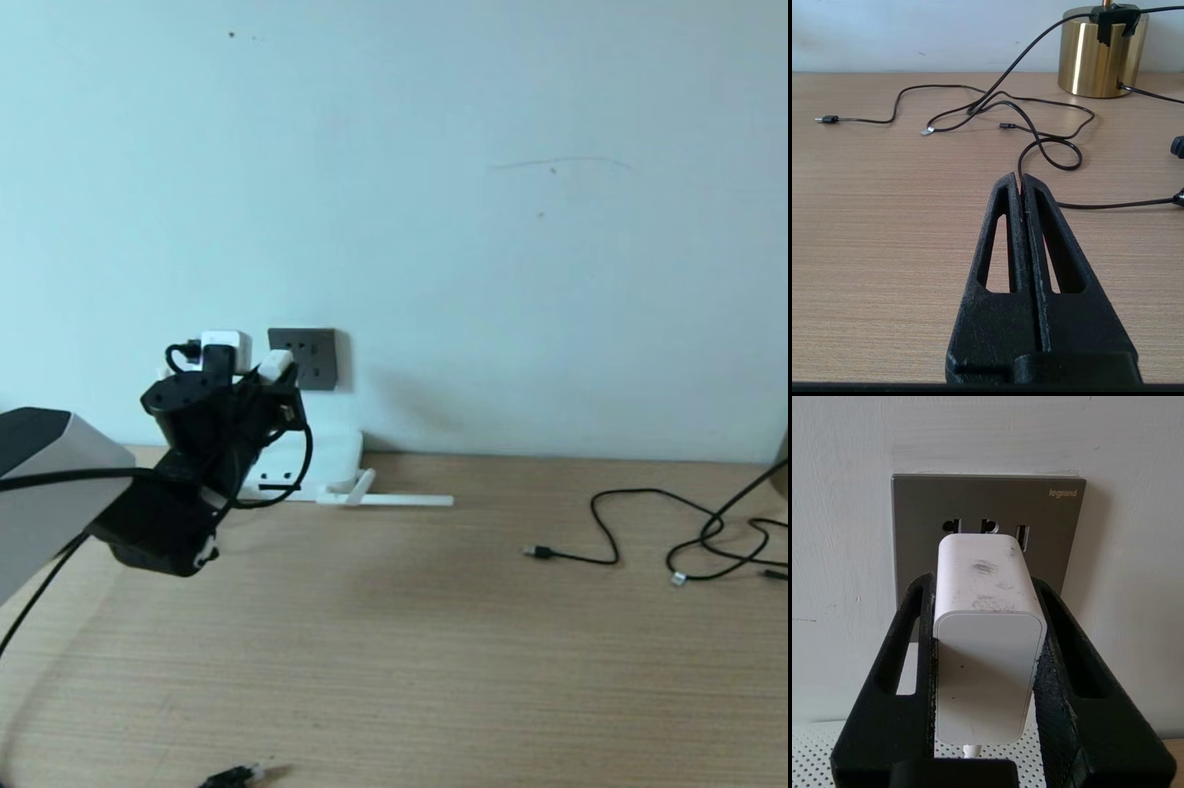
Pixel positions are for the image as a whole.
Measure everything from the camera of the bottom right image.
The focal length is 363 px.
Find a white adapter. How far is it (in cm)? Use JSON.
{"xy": [987, 648], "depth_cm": 10.0}
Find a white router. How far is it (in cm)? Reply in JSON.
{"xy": [797, 760], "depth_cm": 21.5}
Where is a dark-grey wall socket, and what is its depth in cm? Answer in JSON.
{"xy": [925, 508], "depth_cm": 16.3}
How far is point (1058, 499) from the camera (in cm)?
16.7
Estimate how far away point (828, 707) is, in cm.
22.9
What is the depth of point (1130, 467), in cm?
16.9
